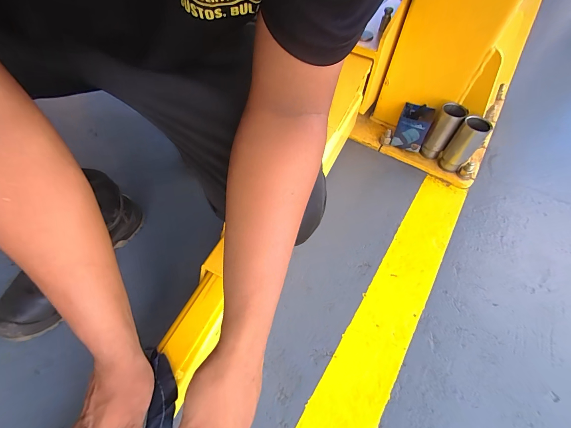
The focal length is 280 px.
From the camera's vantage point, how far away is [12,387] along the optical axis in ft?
1.414

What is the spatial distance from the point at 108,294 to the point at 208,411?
0.162 metres

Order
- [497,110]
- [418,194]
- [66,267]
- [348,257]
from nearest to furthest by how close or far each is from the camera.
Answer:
1. [66,267]
2. [348,257]
3. [418,194]
4. [497,110]

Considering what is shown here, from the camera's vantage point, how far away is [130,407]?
305 millimetres

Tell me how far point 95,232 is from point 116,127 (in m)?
0.503

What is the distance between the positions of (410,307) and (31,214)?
563mm

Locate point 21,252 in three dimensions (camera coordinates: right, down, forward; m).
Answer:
(-0.243, 0.036, 0.255)

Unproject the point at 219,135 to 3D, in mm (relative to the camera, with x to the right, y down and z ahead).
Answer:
(-81, -95, 342)

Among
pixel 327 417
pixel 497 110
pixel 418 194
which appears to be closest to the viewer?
pixel 327 417

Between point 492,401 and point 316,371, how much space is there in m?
0.280

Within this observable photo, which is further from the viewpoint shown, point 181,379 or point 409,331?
point 409,331

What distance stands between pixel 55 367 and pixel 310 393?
42.1 centimetres

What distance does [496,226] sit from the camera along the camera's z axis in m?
0.630

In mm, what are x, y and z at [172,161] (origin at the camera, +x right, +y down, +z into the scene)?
(-296, -136, 732)

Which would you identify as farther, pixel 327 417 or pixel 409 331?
pixel 409 331

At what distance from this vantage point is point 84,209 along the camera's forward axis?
28.9 centimetres

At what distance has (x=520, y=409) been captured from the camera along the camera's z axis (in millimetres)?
441

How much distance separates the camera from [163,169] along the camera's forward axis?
725 millimetres

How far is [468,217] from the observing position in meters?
0.640

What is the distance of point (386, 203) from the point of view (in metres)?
0.672

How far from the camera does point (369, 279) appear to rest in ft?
1.813

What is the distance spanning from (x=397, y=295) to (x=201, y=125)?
0.453 meters

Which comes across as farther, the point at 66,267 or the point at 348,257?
the point at 348,257
